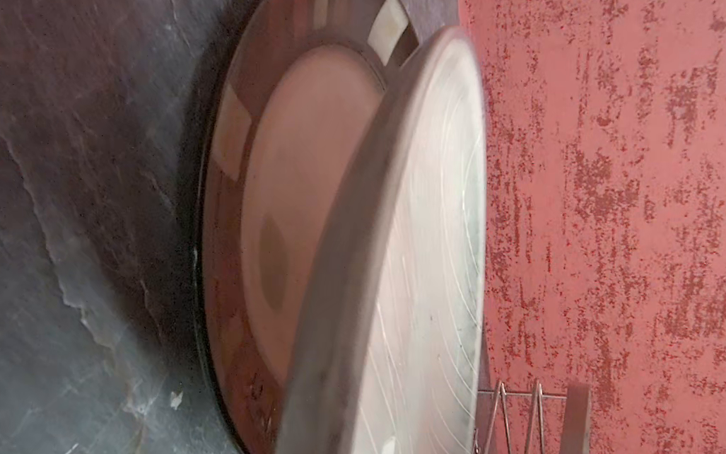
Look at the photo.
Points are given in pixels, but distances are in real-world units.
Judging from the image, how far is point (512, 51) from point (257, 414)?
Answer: Straight line: 0.408 m.
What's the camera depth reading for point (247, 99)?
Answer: The depth is 0.155 m.
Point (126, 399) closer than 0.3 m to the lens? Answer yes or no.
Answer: yes
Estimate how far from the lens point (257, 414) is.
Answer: I'd estimate 0.170 m.
